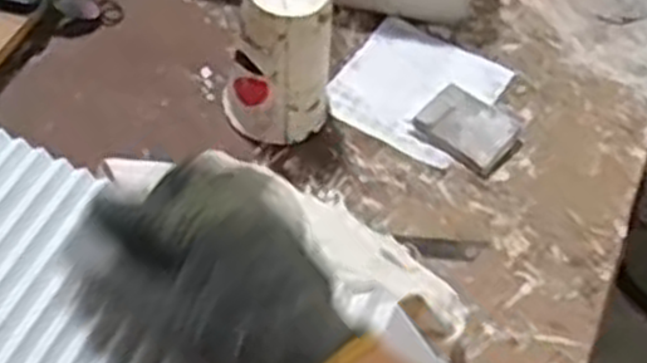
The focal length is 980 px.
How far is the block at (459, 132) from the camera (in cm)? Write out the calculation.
Endpoints: (427, 102), (510, 156)
Physical span ≈ 7.7 cm
Span in pixels = √((510 − 427)² + (156 − 102)²) = 99 px
Depth = focal length × physical span ÷ span in pixels = 980 × 7.7 ÷ 99 = 76.2 cm
